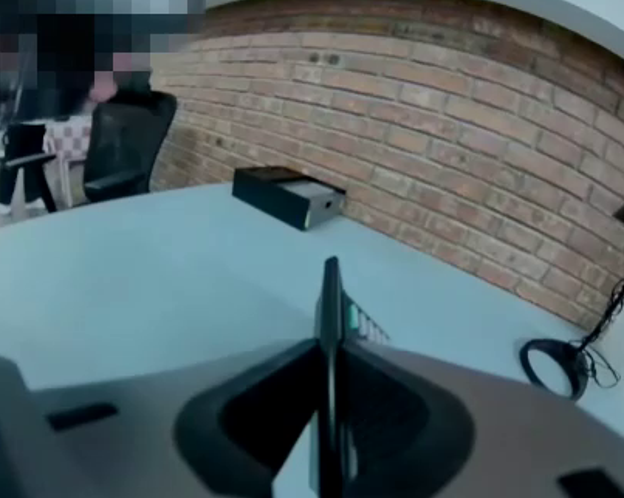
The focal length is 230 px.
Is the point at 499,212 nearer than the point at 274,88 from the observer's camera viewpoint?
Yes

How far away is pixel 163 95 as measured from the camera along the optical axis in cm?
76.3

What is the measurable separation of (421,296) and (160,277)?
0.437 m

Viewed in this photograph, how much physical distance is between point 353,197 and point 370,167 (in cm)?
9.7

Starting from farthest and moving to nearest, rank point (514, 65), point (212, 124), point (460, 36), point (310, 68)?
point (212, 124)
point (310, 68)
point (460, 36)
point (514, 65)

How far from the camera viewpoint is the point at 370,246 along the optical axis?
0.540 metres

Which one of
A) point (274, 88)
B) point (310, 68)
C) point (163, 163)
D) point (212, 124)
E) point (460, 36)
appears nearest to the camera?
point (460, 36)

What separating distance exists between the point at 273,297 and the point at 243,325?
65 mm

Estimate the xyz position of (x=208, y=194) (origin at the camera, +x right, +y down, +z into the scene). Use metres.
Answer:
(-0.276, -0.141, 0.581)

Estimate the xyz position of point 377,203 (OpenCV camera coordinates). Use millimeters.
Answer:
(176, -124, 604)

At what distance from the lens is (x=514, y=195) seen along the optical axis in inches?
16.18

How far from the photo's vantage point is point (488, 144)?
40.8 centimetres

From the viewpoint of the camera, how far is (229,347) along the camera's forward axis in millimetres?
251

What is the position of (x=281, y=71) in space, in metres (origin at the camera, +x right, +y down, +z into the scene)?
(-0.112, -0.565, 0.623)

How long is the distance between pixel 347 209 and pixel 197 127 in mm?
802

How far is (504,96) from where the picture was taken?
1.148ft

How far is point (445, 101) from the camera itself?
42.5cm

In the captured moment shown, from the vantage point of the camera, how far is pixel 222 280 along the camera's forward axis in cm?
33.6

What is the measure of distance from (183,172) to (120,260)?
934 millimetres

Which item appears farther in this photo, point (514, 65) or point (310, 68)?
point (310, 68)

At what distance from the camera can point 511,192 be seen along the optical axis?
16.23 inches

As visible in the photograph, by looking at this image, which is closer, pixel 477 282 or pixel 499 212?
pixel 499 212

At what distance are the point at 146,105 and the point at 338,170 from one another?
2.870 ft
